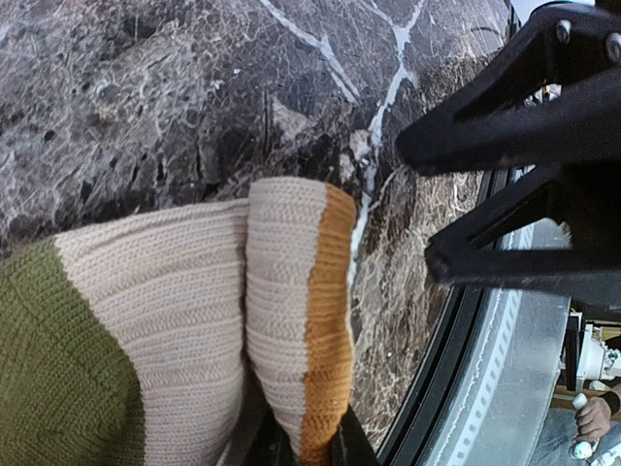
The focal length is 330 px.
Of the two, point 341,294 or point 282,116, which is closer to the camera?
point 341,294

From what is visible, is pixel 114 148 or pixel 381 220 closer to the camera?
pixel 114 148

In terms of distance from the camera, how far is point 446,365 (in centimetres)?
16.8

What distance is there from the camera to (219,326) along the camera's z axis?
0.238 ft

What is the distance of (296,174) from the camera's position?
108mm

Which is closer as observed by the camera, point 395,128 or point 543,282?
point 543,282

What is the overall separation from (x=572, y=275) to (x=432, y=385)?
0.373 ft

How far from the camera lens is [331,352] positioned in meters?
0.07

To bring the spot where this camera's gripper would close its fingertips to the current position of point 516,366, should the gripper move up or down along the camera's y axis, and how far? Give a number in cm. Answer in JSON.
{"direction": "down", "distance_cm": 7.3}

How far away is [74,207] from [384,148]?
119 millimetres

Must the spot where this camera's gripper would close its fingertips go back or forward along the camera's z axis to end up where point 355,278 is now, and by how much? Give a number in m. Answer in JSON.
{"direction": "forward", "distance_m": 0.033}

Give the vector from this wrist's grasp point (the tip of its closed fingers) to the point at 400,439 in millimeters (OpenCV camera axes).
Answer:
(48, 53, 53)

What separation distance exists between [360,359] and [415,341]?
4.0cm

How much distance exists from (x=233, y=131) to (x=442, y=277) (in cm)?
7.5

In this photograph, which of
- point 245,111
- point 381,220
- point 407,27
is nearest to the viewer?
point 245,111

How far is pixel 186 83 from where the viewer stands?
8.5cm

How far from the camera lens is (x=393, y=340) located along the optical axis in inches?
5.44

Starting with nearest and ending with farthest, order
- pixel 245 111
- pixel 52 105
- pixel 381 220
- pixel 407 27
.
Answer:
1. pixel 52 105
2. pixel 245 111
3. pixel 381 220
4. pixel 407 27

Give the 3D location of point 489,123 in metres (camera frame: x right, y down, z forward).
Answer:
(0.040, -0.024, 0.062)

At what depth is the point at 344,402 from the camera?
73 millimetres

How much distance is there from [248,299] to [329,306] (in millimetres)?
18

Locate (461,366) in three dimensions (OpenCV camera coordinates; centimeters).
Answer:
(10.0, 8.3, 18.2)

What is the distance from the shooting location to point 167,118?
82 mm

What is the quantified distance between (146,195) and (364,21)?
0.13 meters

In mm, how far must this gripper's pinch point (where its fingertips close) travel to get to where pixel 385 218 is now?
81

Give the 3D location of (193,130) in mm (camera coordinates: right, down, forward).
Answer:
(-30, -29, 87)

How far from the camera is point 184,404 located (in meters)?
0.07
